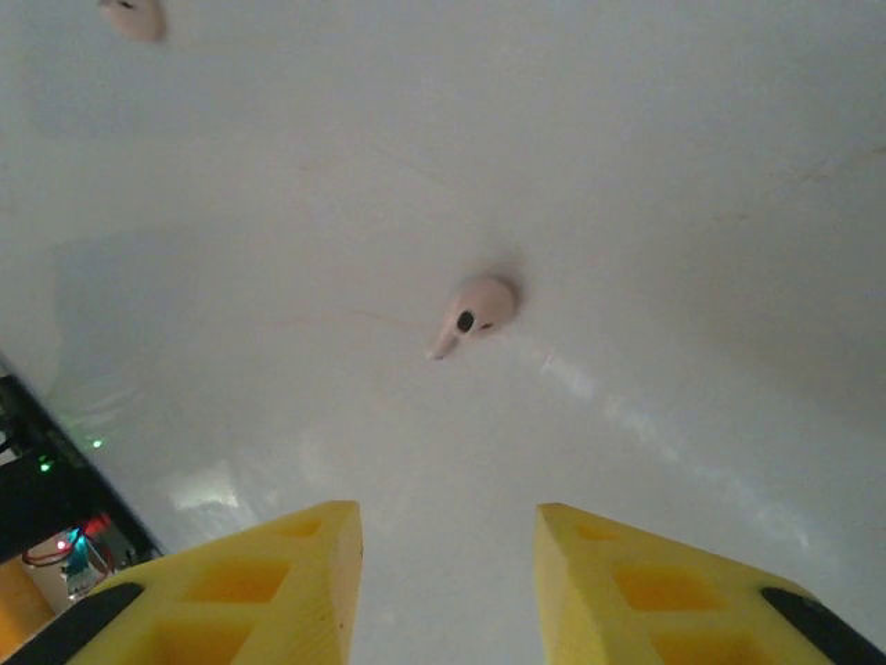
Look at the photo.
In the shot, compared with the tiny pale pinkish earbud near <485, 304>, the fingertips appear lower.
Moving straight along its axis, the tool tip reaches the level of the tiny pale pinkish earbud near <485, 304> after 4.5 cm.
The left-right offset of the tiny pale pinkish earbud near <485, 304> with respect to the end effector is 0.8 cm to the right.
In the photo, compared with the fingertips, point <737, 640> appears lower.
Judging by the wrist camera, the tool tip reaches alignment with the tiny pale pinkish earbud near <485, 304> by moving up.
